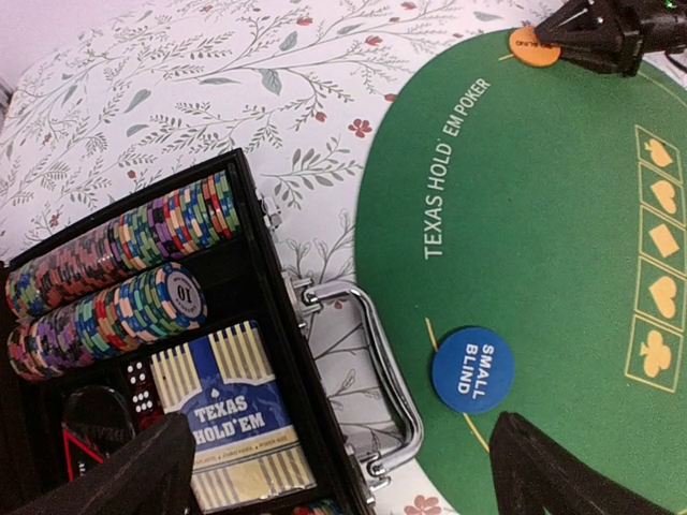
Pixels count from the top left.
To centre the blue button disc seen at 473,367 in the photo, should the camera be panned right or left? right
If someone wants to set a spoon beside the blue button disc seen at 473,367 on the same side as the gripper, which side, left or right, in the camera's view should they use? left
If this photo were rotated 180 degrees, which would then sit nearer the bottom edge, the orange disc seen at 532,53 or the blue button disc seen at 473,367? the orange disc
